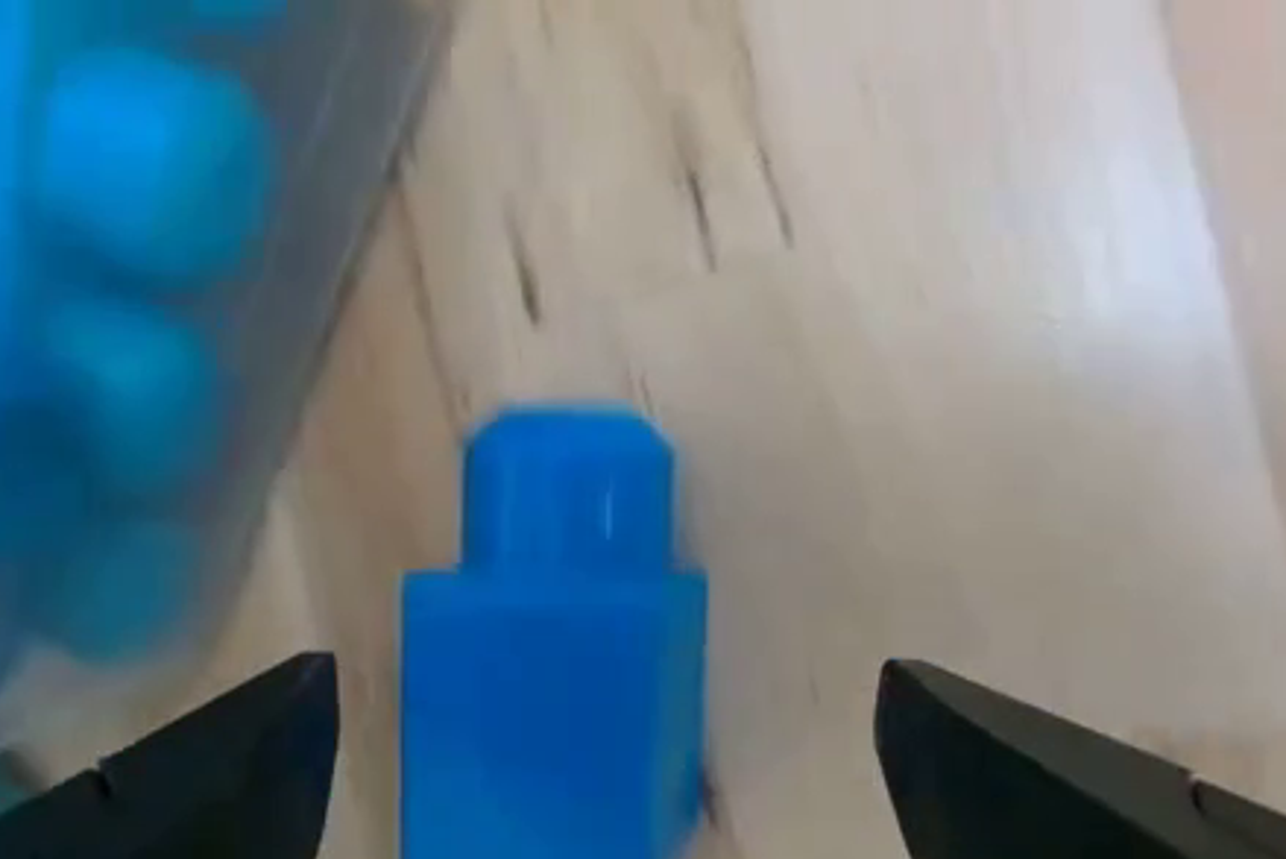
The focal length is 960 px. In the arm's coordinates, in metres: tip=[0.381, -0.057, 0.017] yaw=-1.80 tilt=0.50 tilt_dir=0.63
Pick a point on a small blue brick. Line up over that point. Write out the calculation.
Small blue brick: at (552, 634)
Spot straight below the gripper: (614, 693)
Error right in the picture ~ -0.007 m
Error up in the picture ~ 0.007 m
Picture right, in the arm's axes = (cos(yaw), sin(yaw)) = (cos(-1.80), sin(-1.80)) = (-0.227, -0.974)
Picture up, in the arm's axes = (-sin(yaw), cos(yaw)) = (0.974, -0.227)
Move = error right * picture right + error up * picture up = -0.007 * (-0.227, -0.974) + 0.007 * (0.974, -0.227) = (0.008, 0.005) m
Target = tip + move = (0.381, -0.057) + (0.008, 0.005) = (0.389, -0.052) m
Distance to move = sqrt(0.008**2 + 0.005**2) = 0.009 m
Lined up already (within 0.02 m)? 0.009 < 0.02, so yes
